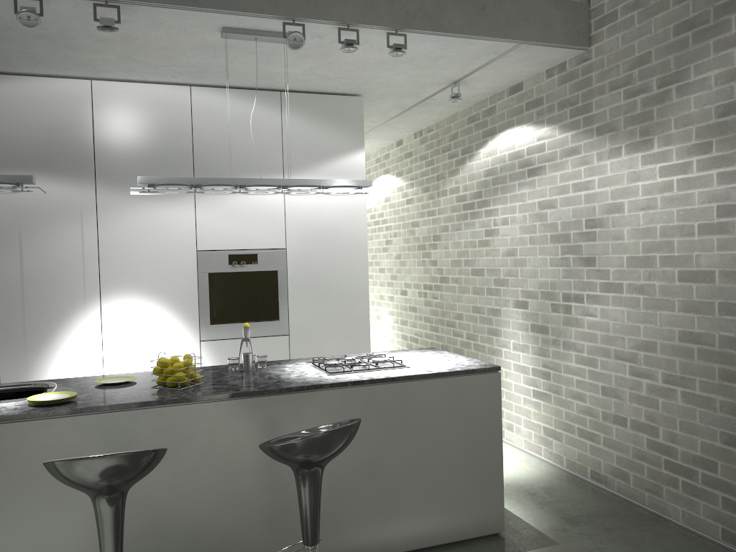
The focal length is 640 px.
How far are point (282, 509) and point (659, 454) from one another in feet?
7.53

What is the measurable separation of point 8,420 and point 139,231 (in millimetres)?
2190

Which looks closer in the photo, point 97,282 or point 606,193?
point 606,193

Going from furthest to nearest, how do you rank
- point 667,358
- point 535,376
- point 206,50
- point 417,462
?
point 535,376, point 206,50, point 667,358, point 417,462

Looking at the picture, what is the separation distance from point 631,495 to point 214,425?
2.73 m

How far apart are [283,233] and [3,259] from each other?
6.56 ft

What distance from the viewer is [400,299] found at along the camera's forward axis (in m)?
7.60

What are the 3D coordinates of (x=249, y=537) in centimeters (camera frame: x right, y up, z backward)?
(-59, -130, -318)

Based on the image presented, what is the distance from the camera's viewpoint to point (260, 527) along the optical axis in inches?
126

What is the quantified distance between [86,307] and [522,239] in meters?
3.39

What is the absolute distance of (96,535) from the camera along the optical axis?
2.94 meters

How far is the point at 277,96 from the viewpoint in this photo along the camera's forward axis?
16.7 ft

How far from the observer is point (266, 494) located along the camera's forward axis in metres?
3.20

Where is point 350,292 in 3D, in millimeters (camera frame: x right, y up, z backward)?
(-148, -135, -5340)

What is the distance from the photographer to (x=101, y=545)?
2.53 metres

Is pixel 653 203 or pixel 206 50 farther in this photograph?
pixel 206 50

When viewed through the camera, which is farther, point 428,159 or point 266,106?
point 428,159

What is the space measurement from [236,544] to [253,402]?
27.7 inches

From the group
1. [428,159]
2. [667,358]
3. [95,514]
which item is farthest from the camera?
[428,159]

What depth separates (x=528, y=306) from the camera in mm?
5111

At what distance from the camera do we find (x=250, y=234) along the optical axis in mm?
5049

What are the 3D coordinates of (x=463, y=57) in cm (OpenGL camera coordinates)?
(66, 152, -443)

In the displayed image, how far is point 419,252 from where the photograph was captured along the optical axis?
23.1 feet
